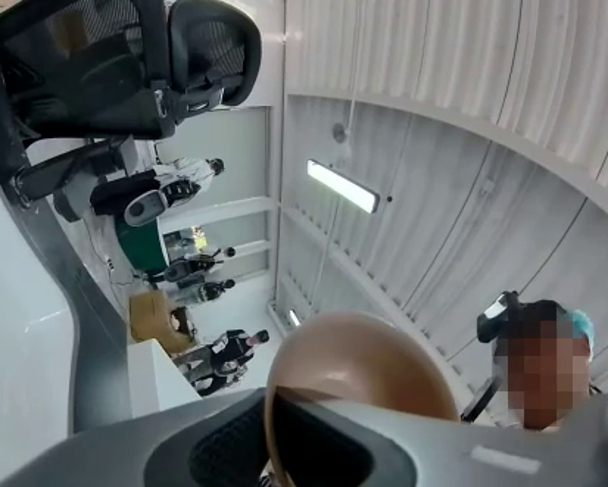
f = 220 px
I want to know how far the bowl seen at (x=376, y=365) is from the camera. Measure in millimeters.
I'd estimate 136 millimeters.

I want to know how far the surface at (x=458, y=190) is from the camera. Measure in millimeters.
I'd estimate 1596 millimeters.

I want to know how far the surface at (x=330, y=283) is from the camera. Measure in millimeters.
I'd estimate 3498 millimeters.

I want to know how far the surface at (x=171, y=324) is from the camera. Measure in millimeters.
I'd estimate 2176 millimeters.

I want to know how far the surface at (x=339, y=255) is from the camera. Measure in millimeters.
I'd estimate 3050 millimeters.

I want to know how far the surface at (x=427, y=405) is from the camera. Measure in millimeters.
I'd estimate 115 millimeters.

